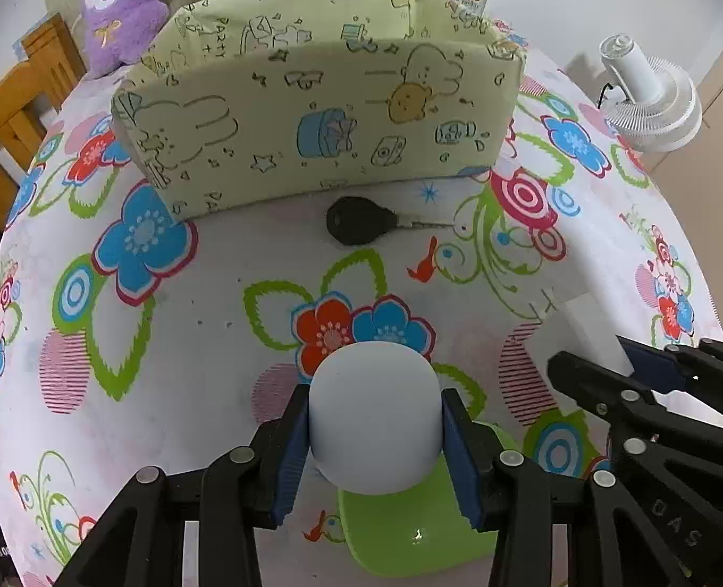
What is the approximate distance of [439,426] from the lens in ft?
0.333

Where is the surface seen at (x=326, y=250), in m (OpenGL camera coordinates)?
(-0.019, 0.023, -0.176)

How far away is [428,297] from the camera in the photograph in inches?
6.65

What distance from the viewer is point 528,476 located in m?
0.064

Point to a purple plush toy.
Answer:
(122,2)

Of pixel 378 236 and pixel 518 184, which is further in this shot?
pixel 518 184

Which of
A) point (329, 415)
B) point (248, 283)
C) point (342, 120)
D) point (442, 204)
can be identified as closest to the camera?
point (329, 415)

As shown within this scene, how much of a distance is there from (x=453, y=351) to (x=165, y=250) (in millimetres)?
175

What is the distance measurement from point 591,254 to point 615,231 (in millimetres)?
49

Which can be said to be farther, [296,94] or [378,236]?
[378,236]

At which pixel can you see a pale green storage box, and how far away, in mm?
(316, 97), 122 mm

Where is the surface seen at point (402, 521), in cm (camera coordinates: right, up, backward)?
(1.7, -10.0, -11.7)

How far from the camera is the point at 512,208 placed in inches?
7.82

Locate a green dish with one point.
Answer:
(417, 528)

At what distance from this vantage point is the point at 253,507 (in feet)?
0.196

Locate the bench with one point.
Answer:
(221, 310)

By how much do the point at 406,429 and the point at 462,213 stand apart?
0.465ft

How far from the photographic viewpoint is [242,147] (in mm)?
138

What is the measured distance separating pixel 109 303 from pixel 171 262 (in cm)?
5.0

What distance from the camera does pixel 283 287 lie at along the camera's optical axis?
6.54 inches

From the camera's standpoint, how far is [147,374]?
0.143 meters

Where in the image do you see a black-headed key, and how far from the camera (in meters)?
(362, 221), 0.179 meters
